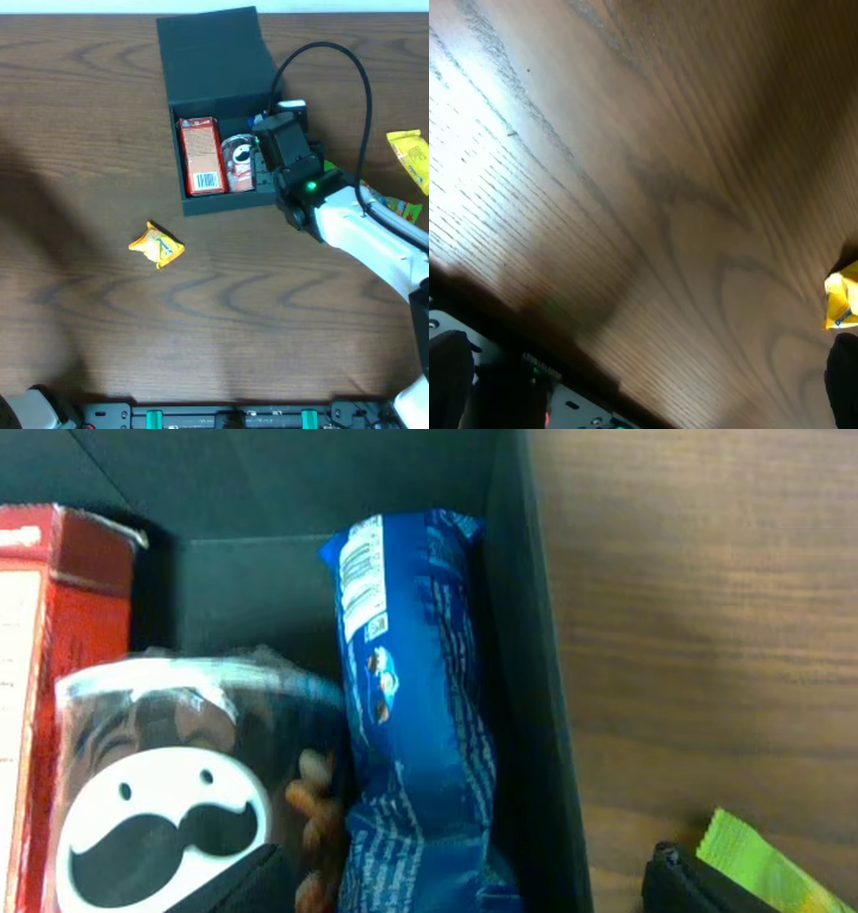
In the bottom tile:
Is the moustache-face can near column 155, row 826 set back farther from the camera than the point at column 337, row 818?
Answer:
no
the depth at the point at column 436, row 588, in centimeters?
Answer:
13.7 cm
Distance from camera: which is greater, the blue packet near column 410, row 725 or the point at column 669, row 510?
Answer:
the point at column 669, row 510
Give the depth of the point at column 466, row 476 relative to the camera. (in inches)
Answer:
6.8 in
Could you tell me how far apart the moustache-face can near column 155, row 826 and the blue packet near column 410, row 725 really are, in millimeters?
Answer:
55 mm
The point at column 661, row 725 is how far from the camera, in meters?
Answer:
0.185 m
